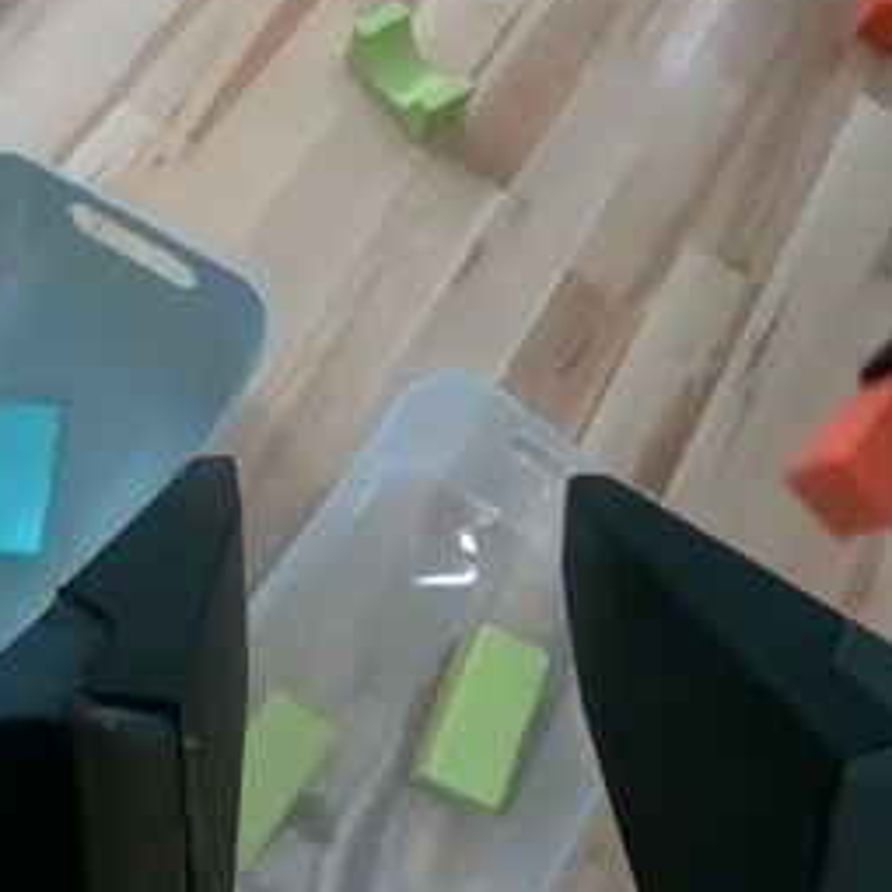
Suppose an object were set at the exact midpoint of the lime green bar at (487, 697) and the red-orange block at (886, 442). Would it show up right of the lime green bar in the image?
yes

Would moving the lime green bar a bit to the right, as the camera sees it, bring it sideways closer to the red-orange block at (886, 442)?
yes

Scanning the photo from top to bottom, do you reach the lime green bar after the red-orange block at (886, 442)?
yes

